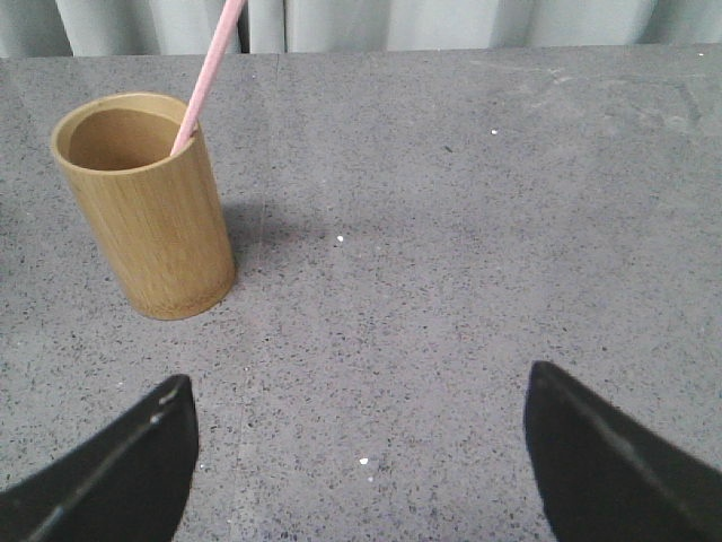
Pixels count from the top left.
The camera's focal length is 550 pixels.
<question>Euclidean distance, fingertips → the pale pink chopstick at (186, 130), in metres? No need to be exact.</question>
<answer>~0.24 metres</answer>
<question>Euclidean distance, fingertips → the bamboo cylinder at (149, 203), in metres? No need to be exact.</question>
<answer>~0.23 metres</answer>
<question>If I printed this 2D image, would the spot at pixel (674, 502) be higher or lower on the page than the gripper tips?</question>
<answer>lower</answer>
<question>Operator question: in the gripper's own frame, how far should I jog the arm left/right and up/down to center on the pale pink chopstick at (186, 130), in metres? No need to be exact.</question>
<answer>0.10 metres to the left, 0.03 metres up</answer>
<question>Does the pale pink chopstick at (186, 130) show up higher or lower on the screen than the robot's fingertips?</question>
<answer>higher</answer>
